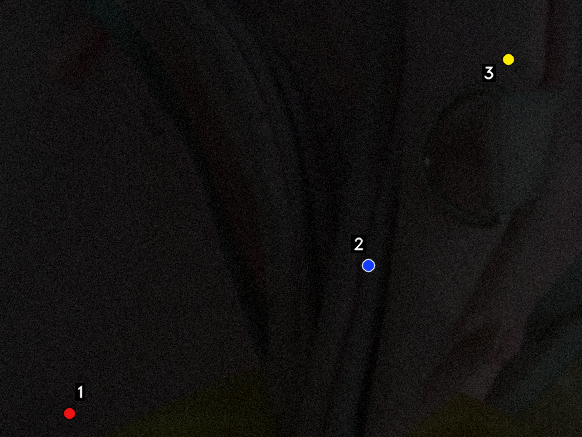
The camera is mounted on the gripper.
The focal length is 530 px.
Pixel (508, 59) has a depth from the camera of 5.9 cm.
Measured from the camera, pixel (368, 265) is 6.5 cm away.
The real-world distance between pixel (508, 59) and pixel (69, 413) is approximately 13.3 cm.
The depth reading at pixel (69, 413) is 13.9 cm.
